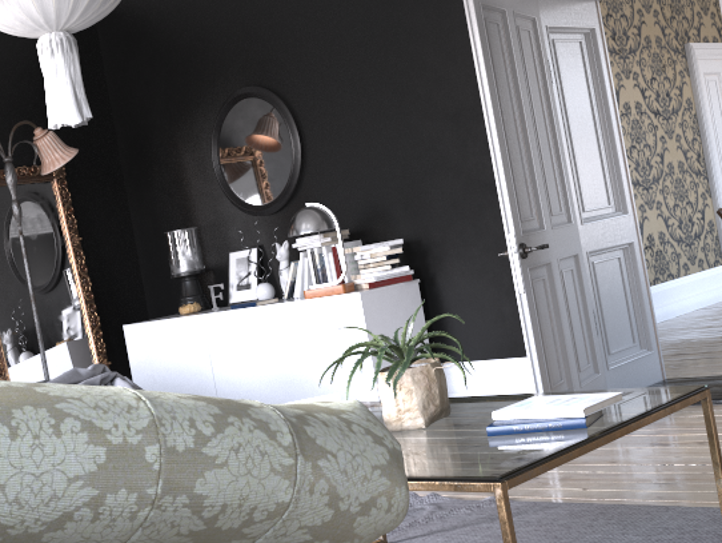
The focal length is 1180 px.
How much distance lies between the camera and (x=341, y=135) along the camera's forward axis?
785 cm

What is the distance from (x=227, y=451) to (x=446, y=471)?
1586 millimetres

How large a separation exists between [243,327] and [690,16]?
653 cm

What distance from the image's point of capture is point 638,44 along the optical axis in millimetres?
11120

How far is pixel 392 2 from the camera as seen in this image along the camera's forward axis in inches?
292

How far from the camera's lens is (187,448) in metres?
1.43

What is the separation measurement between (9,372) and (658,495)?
520cm

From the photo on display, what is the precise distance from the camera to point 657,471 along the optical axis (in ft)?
16.6

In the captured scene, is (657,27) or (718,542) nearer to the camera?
(718,542)

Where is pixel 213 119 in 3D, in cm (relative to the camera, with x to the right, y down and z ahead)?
(-109, -112, 867)

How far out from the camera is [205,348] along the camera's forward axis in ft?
26.4

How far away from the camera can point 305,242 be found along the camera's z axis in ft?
25.3

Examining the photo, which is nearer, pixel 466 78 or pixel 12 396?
pixel 12 396

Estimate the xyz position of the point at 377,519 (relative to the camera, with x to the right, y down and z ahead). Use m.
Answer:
(0.02, 0.36, 1.71)

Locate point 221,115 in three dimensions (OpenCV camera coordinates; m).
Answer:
(-1.01, -1.13, 8.52)

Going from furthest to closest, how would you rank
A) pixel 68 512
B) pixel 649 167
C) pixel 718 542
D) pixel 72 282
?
1. pixel 649 167
2. pixel 72 282
3. pixel 718 542
4. pixel 68 512

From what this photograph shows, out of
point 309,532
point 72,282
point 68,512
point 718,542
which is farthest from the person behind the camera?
point 72,282

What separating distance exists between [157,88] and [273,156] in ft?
4.51

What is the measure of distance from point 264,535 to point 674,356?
720 centimetres

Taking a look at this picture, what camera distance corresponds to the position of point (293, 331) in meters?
7.46

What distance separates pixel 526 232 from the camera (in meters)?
5.99

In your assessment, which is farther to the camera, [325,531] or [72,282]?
[72,282]

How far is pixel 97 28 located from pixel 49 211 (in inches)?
64.1
